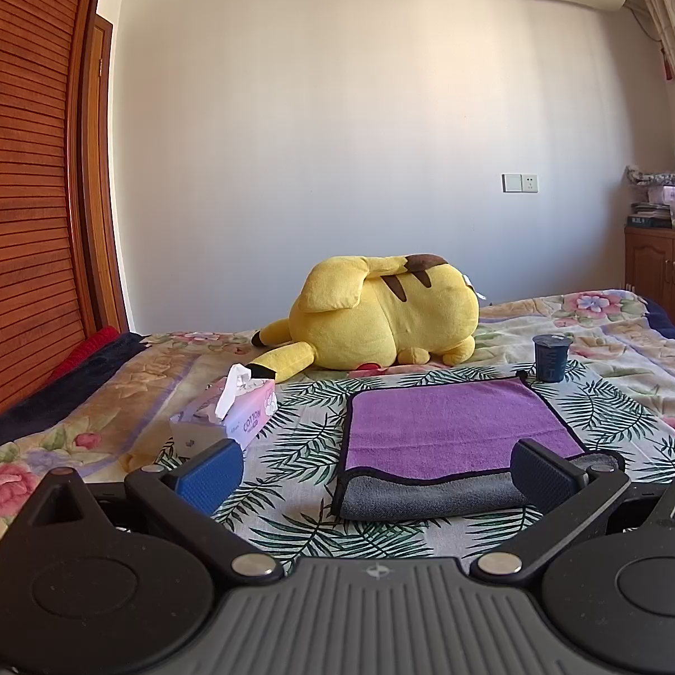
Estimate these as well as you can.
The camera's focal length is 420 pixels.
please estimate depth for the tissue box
Around 18.4 inches.
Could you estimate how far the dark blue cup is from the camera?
24.4 inches from the camera.
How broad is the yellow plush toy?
Something like 8.4 inches.
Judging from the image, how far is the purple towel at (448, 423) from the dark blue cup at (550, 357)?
Approximately 8.6 inches.
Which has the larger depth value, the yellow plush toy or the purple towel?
Looks like the yellow plush toy.
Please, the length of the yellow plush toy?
It's 14.8 inches long.
